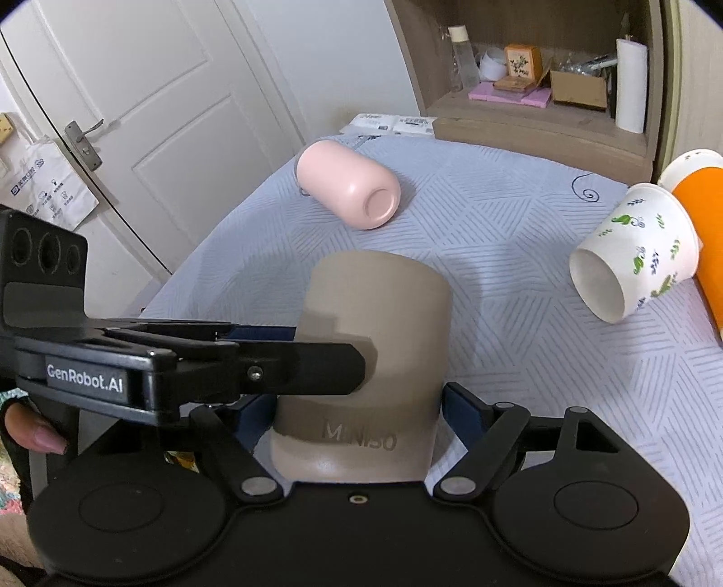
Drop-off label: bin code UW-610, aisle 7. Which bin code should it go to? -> It should go to bin UW-610.
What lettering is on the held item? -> MINISO
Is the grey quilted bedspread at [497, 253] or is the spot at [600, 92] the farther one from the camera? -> The spot at [600, 92].
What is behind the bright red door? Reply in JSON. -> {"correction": "The door is white, not red", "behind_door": "not visible, the door is closed"}
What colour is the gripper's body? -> Black
